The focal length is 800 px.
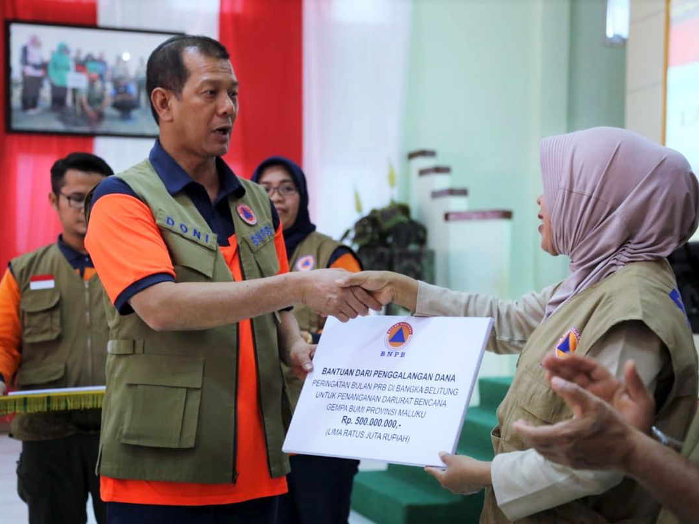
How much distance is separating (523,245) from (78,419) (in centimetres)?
578

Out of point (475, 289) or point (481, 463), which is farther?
point (475, 289)

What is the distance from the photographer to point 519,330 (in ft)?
6.30

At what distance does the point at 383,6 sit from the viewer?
741 cm

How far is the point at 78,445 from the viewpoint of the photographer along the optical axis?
277 centimetres

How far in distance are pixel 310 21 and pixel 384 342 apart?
6.04 m

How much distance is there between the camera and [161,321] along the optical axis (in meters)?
1.56

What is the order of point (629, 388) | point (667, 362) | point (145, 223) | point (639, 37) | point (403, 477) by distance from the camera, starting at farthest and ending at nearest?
point (639, 37) → point (403, 477) → point (145, 223) → point (667, 362) → point (629, 388)

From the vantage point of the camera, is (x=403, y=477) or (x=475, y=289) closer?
(x=403, y=477)

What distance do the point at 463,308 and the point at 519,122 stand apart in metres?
6.28

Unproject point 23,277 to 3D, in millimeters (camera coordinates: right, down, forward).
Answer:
(-1186, 56, 2895)

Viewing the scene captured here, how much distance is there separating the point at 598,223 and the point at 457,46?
6.56 m

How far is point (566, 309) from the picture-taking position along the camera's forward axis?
153cm

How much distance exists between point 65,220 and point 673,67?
4.22 meters

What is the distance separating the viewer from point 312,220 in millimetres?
7164

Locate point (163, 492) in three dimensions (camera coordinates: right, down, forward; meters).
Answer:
(-0.38, 0.46, 1.61)

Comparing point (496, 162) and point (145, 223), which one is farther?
point (496, 162)

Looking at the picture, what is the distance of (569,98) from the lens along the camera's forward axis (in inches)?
312

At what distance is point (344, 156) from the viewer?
24.1 ft

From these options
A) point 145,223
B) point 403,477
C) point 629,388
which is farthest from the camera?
point 403,477

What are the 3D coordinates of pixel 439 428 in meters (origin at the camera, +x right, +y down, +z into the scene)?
(0.17, 0.32, 1.53)

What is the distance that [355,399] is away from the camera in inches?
66.3

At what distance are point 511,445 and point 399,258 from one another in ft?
17.3
